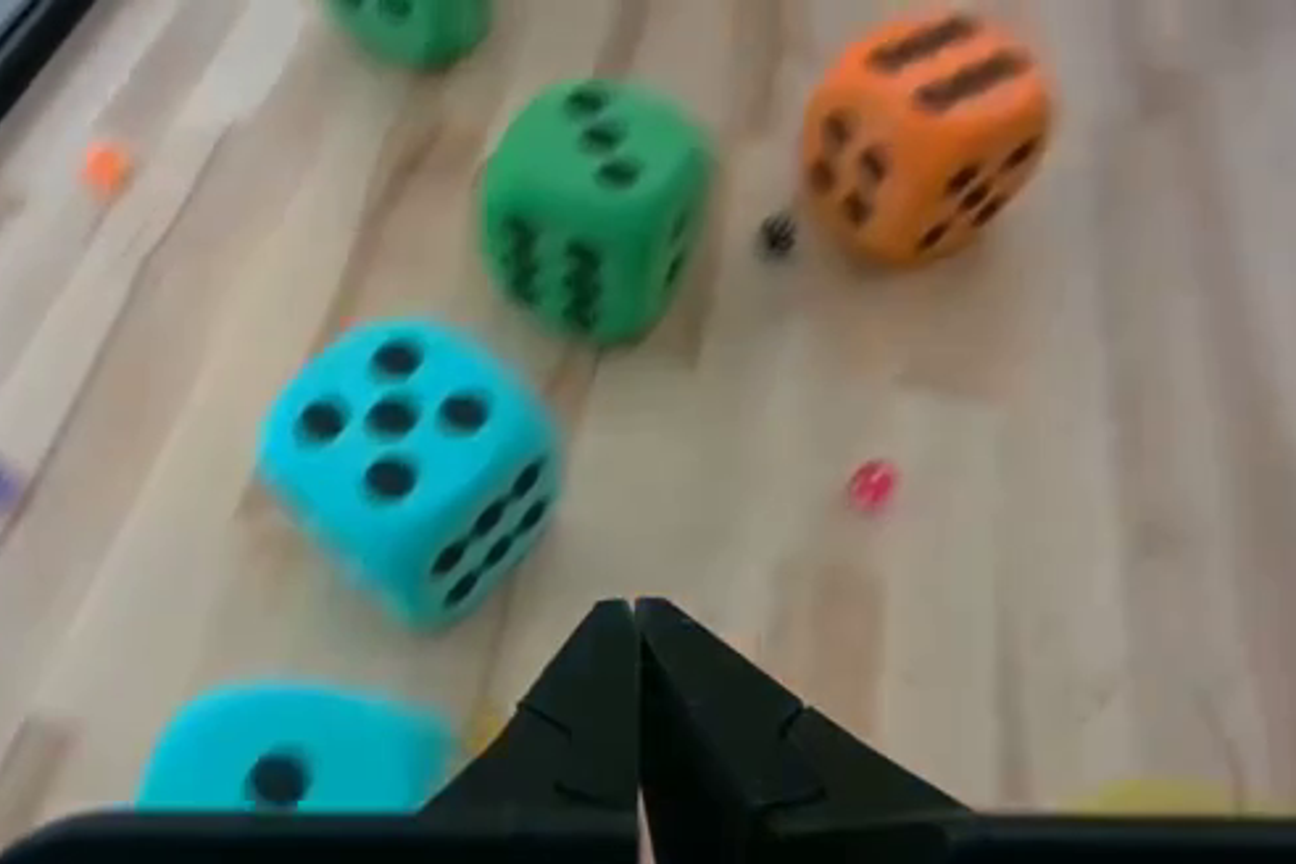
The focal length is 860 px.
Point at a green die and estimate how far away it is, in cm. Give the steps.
Pixel: (599, 169)
Endpoints: (546, 320), (636, 87)
Size in the image = sqrt((636 - 546)^2 + (320 - 87)^2) = 250 px
Physical size ≈ 10.4 cm
Distance = focal length * physical size / size in the image = 860 * 10.4 / 250 = 35.8 cm
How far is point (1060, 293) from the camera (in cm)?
40.1
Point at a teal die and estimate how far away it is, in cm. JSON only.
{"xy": [406, 457], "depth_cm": 27.5}
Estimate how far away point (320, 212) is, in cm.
43.8
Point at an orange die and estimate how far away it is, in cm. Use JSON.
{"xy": [933, 104], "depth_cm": 35.0}
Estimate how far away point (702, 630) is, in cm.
9.5
